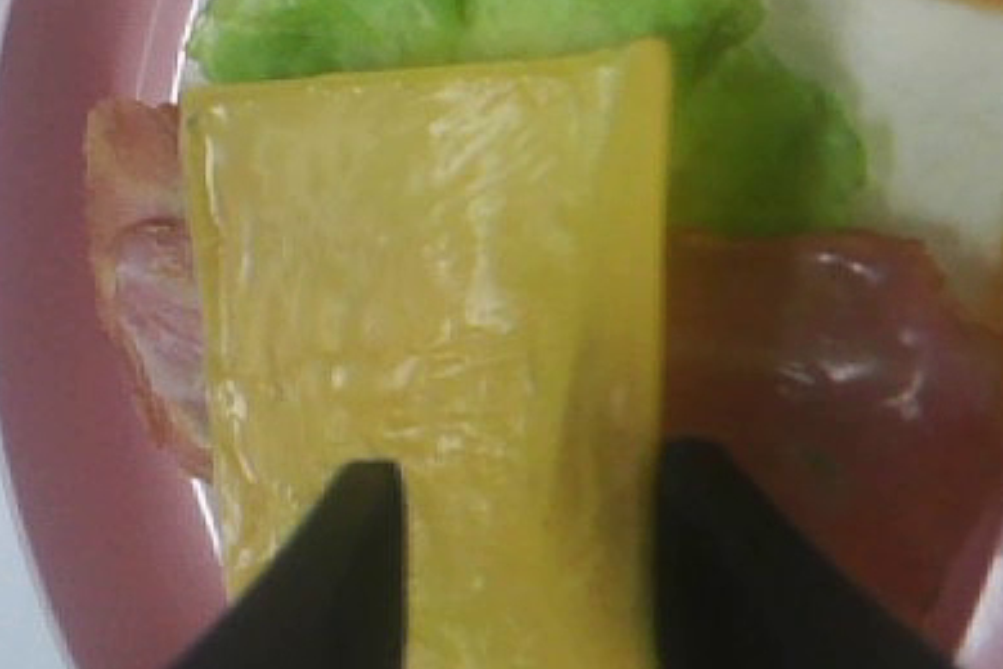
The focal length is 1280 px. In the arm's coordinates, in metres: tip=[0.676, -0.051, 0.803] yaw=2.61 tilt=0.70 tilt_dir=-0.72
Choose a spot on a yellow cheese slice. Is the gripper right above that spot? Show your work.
Yellow cheese slice: at (430, 243)
Going straight down, the gripper lands at: (540, 525)
Offset right in the image: about -0.017 m
Offset up in the image: about 0.023 m
Image right, in the arm's axes = (cos(yaw), sin(yaw)) = (cos(2.61), sin(2.61)) = (-0.862, 0.507)
Image up, in the arm's axes = (-sin(yaw), cos(yaw)) = (-0.507, -0.862)
Move = offset right * image right + offset up * image up = -0.017 * (-0.862, 0.507) + 0.023 * (-0.507, -0.862) = (0.003, -0.028) m
Goal = tip + move = (0.676, -0.051) + (0.003, -0.028) = (0.679, -0.079) m
Distance to move = sqrt(0.003^2 + (-0.028)^2) = 0.028 m
Lined up (within 0.02 m)? 0.028 >= 0.02, so no
